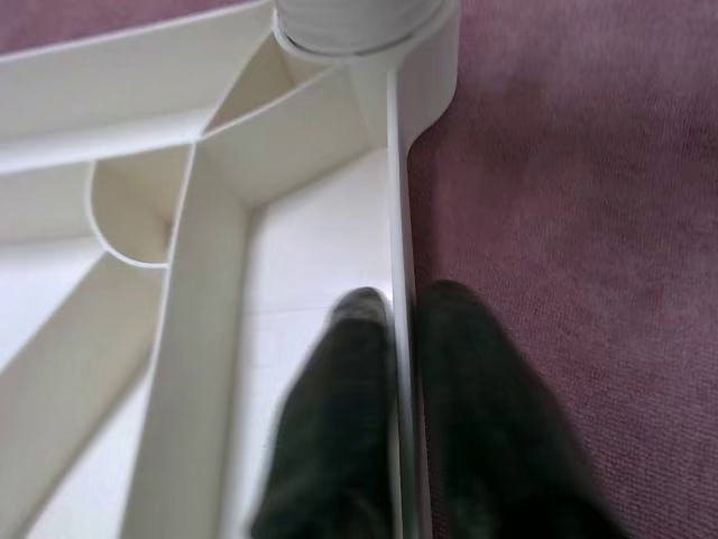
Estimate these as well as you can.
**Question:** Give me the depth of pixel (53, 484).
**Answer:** Maybe 13.6 centimeters.

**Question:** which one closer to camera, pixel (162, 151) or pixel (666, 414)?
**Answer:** Pretty sure it's pixel (666, 414).

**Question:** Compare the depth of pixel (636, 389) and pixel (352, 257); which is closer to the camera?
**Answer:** Pretty sure it's pixel (636, 389).

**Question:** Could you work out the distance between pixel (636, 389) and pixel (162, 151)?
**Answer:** Straight line: 15.2 centimeters.

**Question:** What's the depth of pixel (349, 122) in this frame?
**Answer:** Close to 14.7 centimeters.

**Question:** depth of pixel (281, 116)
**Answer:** Around 14.1 centimeters.

